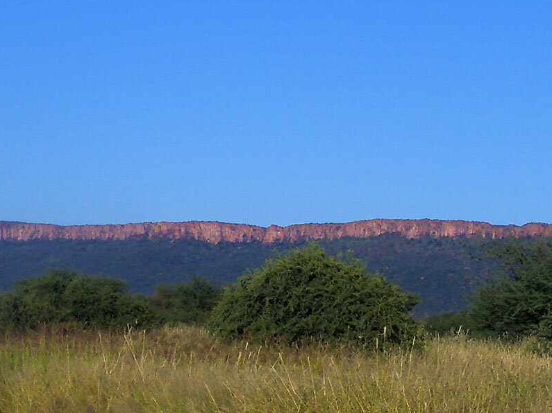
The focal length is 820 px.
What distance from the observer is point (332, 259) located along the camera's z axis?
15.6 m

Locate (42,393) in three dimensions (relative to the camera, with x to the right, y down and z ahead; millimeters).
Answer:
(-2359, 1894, 8517)

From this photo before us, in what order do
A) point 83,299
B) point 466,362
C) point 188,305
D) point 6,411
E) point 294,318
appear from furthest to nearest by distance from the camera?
1. point 188,305
2. point 83,299
3. point 294,318
4. point 466,362
5. point 6,411

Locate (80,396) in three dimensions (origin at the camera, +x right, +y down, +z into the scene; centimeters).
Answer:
(-193, 188, 829)

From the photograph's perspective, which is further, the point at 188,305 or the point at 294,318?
the point at 188,305

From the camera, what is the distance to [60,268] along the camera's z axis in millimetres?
25104

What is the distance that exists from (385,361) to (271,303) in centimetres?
528

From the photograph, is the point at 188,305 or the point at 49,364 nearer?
the point at 49,364

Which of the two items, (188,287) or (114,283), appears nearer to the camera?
(114,283)

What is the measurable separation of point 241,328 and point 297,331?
1.12 meters

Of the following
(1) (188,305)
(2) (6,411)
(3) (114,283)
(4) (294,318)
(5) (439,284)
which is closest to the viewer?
(2) (6,411)

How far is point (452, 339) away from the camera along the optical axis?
1834 centimetres

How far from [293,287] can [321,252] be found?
4.60 feet

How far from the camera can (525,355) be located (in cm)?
1465

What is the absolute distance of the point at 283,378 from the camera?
7.72 metres

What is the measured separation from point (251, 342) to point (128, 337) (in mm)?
2092

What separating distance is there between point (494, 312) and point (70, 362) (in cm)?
1968

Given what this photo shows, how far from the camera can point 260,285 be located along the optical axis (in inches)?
594

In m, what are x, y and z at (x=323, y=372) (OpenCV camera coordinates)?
(0.47, 1.63, 8.05)

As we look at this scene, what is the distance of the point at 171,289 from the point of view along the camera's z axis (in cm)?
4559

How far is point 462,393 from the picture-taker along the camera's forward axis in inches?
255

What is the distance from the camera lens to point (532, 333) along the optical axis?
77.3 ft

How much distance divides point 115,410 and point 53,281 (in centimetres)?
1603
